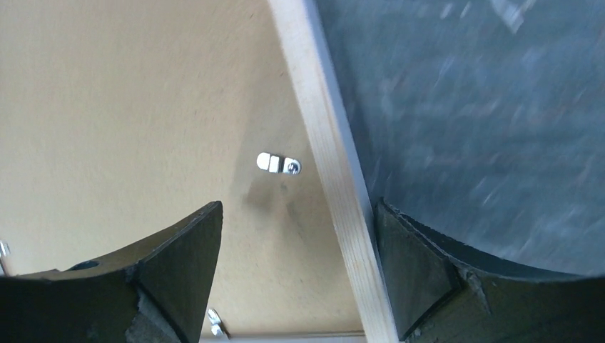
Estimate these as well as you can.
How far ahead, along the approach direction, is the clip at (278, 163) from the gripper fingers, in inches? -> 1.1 in.
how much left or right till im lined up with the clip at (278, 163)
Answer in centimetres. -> Left: 1.1 cm.
